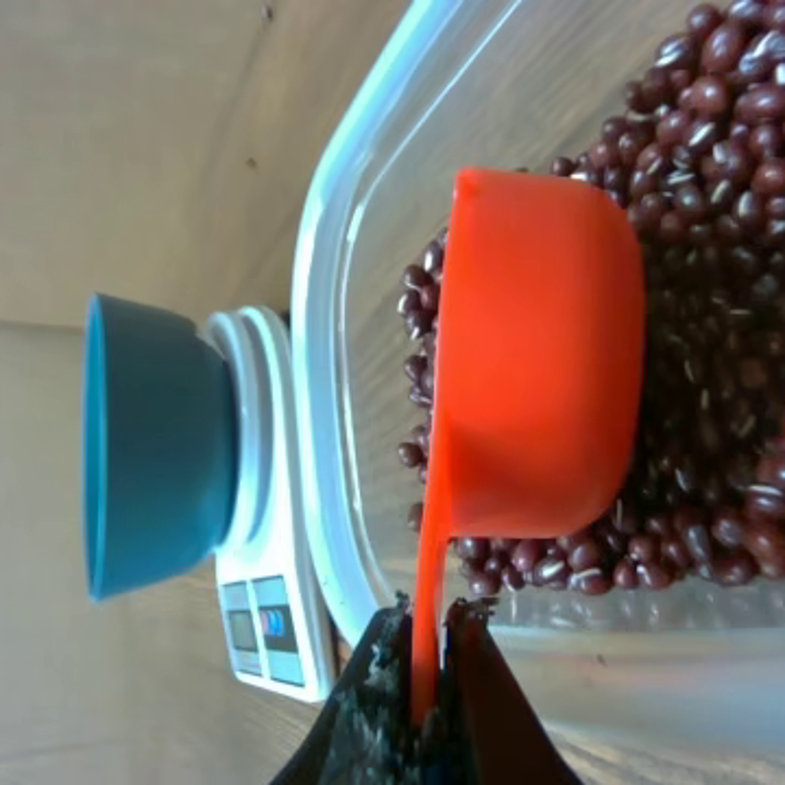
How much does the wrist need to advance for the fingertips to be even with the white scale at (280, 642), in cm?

About 20.5 centimetres

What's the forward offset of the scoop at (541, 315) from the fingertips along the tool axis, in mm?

About 21 millimetres

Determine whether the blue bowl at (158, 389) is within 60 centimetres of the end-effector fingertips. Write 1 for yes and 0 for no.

1

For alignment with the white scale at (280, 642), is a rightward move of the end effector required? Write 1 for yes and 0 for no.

0

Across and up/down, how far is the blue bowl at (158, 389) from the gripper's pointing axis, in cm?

13.7 centimetres left, 6.7 centimetres down

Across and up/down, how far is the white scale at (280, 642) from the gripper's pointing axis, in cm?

8.7 centimetres left, 19.9 centimetres down

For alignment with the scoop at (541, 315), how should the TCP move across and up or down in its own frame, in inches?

0.5 inches right, 1.6 inches up

